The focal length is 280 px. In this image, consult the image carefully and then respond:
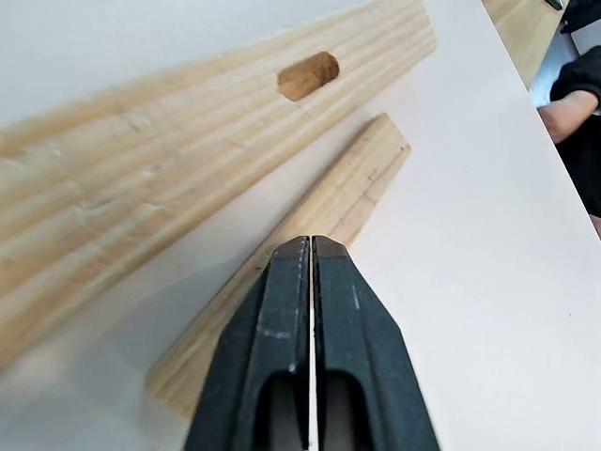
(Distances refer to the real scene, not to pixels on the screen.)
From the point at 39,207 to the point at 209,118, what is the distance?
47mm

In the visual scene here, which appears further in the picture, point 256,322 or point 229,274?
point 229,274

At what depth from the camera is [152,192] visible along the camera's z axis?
0.248ft

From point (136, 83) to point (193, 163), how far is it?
25 millimetres

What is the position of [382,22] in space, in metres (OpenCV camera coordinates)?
(0.035, -0.097, 0.130)

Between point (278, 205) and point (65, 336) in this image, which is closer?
point (65, 336)

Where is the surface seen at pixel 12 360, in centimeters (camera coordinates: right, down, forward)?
(-6.7, 2.9, 6.4)

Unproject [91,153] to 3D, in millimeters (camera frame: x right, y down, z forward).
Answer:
(-53, -20, 70)

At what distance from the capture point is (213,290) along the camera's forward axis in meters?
0.089

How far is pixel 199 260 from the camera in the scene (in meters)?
0.089

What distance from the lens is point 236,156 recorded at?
8.8 centimetres

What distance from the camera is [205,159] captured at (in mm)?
83

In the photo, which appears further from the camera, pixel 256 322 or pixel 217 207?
pixel 217 207

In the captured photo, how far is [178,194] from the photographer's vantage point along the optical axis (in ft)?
0.259

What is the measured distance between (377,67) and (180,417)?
0.150 meters

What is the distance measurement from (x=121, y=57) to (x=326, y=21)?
76 millimetres

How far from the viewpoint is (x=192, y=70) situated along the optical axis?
84 mm

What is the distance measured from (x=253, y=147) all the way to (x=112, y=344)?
0.224 ft

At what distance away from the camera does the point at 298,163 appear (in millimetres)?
114

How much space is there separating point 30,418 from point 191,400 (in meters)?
0.036

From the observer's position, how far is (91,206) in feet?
0.227
